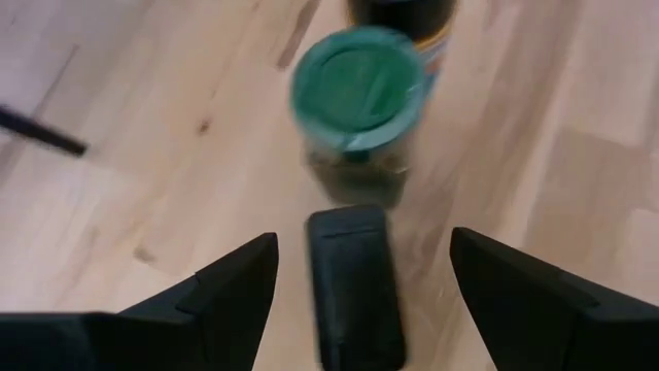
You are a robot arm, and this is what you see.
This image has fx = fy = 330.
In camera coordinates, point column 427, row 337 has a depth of 7 inches.
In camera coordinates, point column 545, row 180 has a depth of 8 inches.
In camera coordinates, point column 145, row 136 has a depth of 9 inches.
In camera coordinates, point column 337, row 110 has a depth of 4 inches.
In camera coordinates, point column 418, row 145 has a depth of 8 inches.
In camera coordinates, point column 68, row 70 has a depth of 10 inches.
